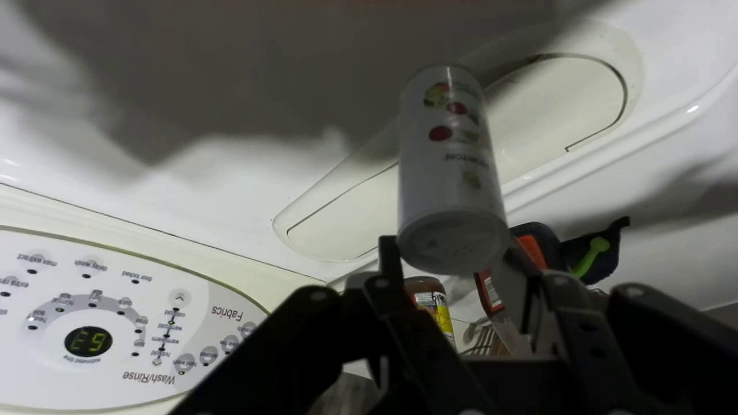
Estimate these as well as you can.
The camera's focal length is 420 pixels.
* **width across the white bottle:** 3.8 cm.
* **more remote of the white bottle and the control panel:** The control panel.
